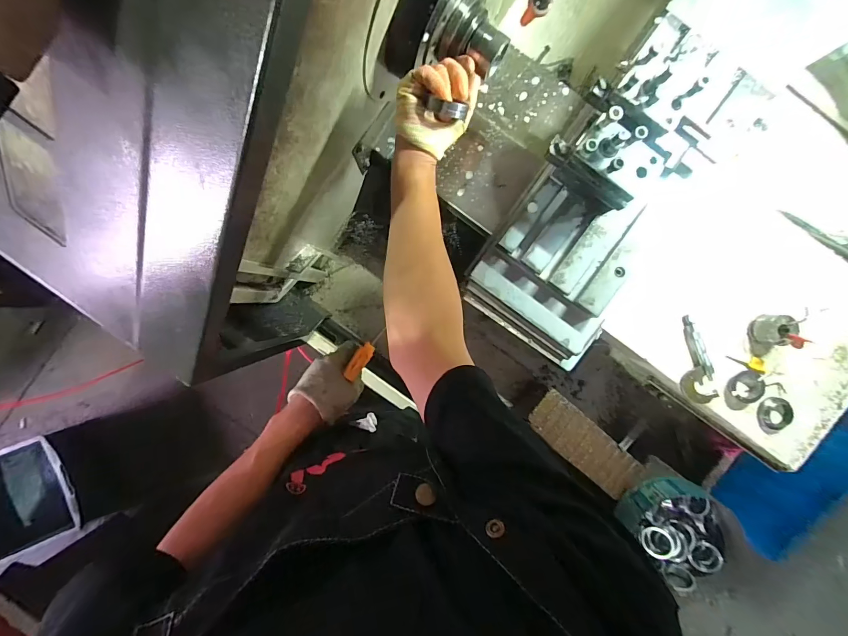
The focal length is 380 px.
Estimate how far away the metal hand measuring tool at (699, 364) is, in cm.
63.3
